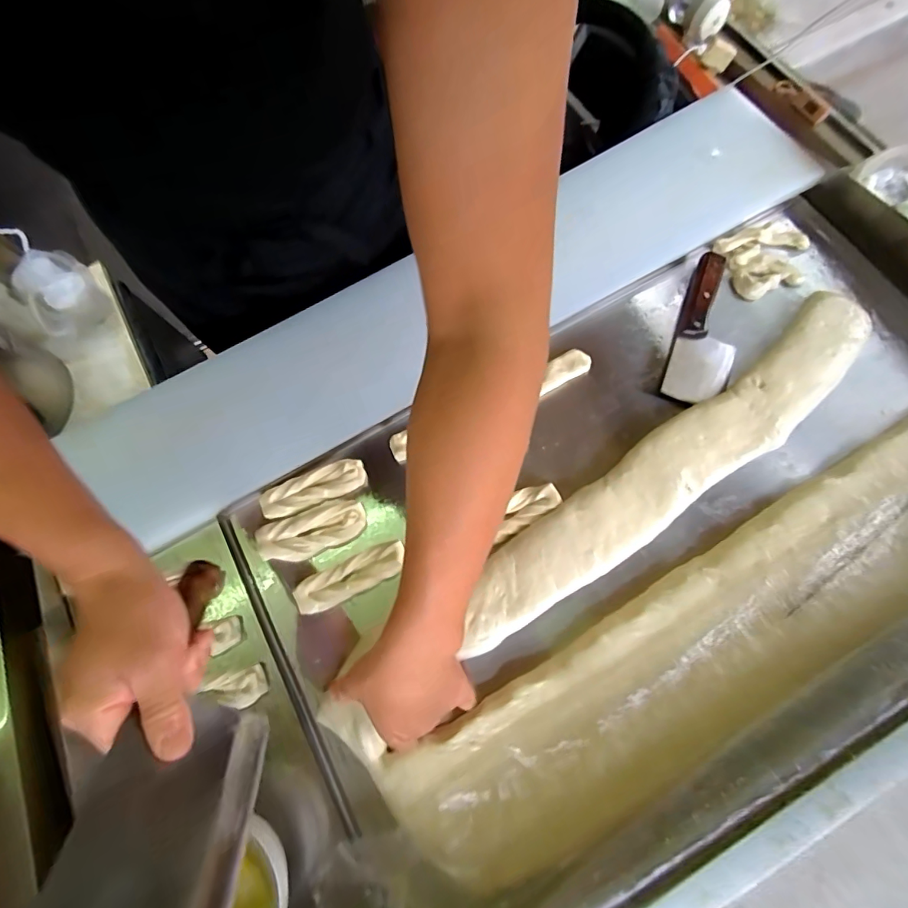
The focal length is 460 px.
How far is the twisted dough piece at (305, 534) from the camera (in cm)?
50.6
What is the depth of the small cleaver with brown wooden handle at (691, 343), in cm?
56.0
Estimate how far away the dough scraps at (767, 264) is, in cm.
58.8
